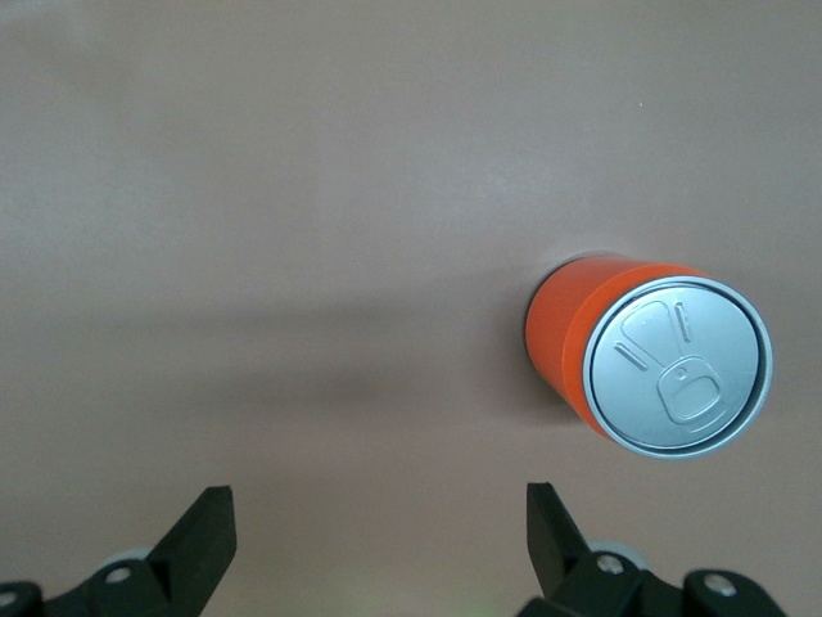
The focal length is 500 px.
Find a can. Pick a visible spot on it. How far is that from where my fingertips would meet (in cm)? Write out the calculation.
Where the fingertips would meet: pixel (381, 491), depth ≈ 16.4 cm
Can: pixel (658, 352), depth ≈ 43.0 cm
Ahead = object depth − fingertip depth = 43.0 − 16.4 = 26.6 cm
Right of the fingertips ≈ 22.3 cm
Down from the fingertips ≈ -2.3 cm
Straight-line distance = √(ahead² + right² + down²) = √(26.6² + 22.3² + (-2.3)²) = 34.8 cm
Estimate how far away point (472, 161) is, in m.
0.61
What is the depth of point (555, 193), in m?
0.61
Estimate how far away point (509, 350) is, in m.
0.64
